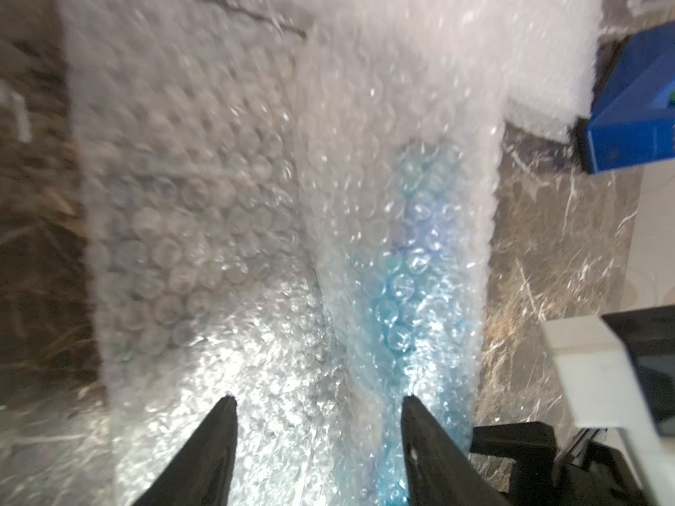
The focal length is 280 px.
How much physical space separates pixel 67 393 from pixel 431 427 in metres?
0.118

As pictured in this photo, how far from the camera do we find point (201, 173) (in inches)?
4.13

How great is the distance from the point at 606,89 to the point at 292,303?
0.400 metres

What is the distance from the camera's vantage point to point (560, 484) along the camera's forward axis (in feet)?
0.490

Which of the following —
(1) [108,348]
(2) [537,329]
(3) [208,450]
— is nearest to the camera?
(3) [208,450]

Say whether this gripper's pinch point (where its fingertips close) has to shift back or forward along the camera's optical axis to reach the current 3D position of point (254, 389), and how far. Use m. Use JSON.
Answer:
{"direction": "forward", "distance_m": 0.036}

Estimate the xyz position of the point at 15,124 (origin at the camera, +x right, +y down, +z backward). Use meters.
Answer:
(-0.092, -0.034, -0.074)

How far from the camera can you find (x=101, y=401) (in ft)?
0.312

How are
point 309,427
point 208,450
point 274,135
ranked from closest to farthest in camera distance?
1. point 208,450
2. point 274,135
3. point 309,427

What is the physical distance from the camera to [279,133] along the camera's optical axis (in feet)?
0.399

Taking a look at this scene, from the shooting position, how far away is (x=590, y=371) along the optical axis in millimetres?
101

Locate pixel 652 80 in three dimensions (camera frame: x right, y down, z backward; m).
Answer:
(0.301, -0.156, -0.295)

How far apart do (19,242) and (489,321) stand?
0.295 m

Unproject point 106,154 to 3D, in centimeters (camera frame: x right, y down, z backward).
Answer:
(-7.6, -3.0, -8.7)

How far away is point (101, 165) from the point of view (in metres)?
0.087

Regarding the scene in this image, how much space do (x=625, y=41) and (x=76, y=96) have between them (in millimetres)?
518

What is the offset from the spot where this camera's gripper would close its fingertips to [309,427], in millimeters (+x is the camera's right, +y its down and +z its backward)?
(-9, 39, -59)

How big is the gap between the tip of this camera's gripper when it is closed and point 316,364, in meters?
0.056

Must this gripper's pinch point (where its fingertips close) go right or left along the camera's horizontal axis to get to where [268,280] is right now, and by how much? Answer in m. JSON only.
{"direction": "left", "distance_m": 0.025}

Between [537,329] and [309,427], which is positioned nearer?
[309,427]

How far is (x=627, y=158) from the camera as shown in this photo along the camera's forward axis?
0.305 metres

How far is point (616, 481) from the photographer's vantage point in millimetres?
143

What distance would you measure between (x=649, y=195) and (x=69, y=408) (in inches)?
30.62

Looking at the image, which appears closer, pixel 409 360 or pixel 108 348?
pixel 108 348

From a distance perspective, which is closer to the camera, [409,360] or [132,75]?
[132,75]

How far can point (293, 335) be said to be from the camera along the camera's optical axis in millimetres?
140

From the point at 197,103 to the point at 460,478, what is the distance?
0.131m
